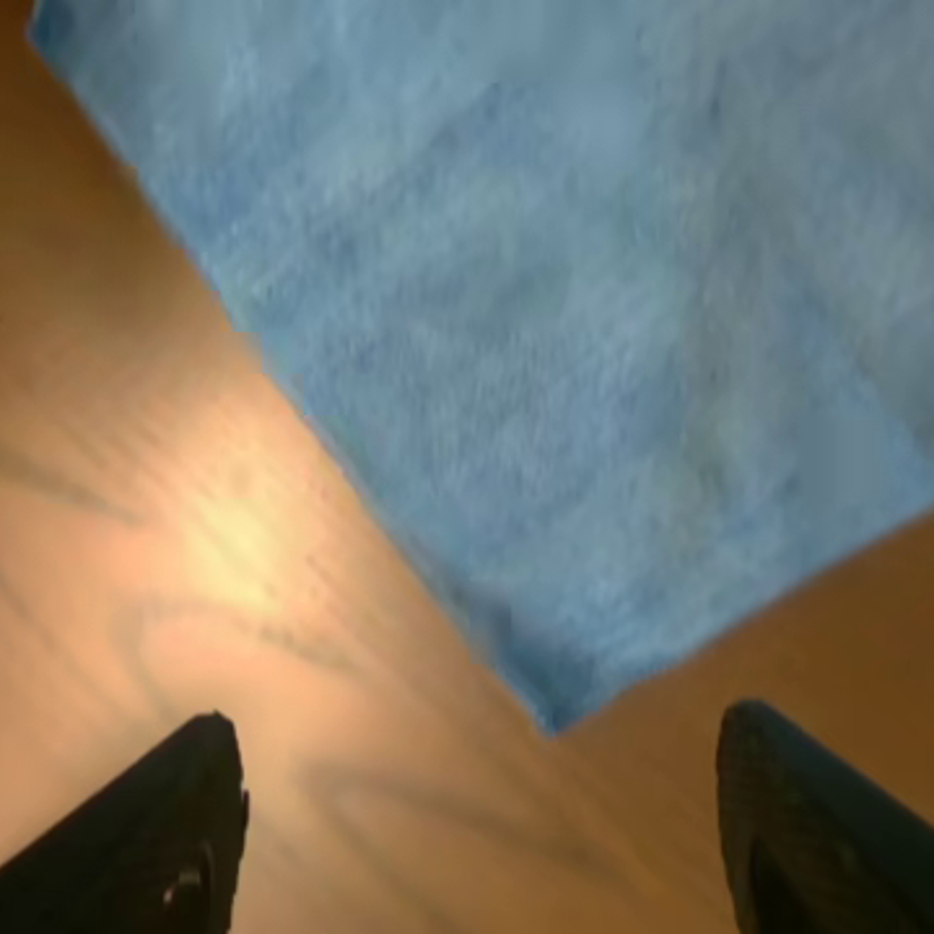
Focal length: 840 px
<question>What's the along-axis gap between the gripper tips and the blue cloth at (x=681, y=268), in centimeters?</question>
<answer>18.5 centimeters.</answer>
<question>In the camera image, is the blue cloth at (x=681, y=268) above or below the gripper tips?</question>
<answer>Above.</answer>
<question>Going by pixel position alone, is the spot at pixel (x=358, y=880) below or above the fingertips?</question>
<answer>Below.</answer>
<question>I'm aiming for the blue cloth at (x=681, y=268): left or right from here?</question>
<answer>Right.</answer>
